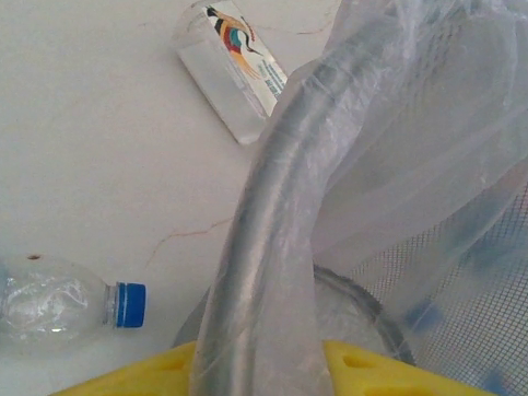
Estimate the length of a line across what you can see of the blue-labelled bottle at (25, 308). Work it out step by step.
True size ≈ 6.0 cm
Edges: (25, 257), (25, 350)
Apparent size = 350 − 257 = 93 px
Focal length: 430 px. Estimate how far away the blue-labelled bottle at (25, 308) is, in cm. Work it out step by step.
Depth = focal length × true size ÷ apparent size = 430 × 6.0 ÷ 93 = 27.7 cm
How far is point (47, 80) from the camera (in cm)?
36.9
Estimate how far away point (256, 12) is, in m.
0.480
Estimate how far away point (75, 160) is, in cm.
35.1
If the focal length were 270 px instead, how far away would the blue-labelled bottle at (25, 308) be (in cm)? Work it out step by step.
Depth = focal length × true size ÷ apparent size = 270 × 6.0 ÷ 93 = 17.4 cm
